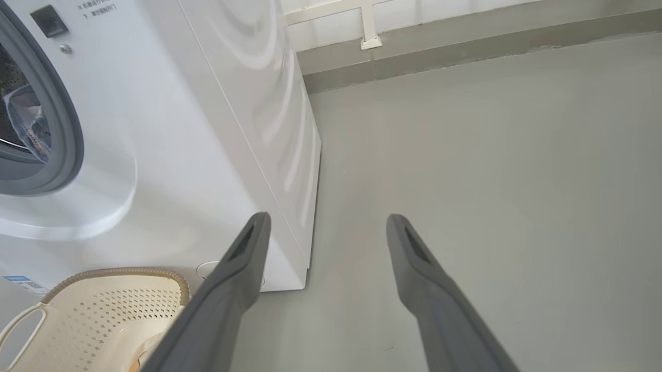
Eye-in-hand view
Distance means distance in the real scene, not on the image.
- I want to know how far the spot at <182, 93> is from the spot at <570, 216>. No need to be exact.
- 22 in or so.
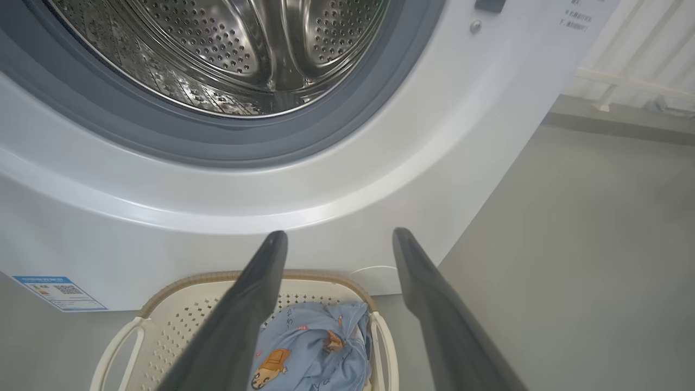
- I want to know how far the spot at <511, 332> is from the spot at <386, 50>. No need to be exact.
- 20 in or so.
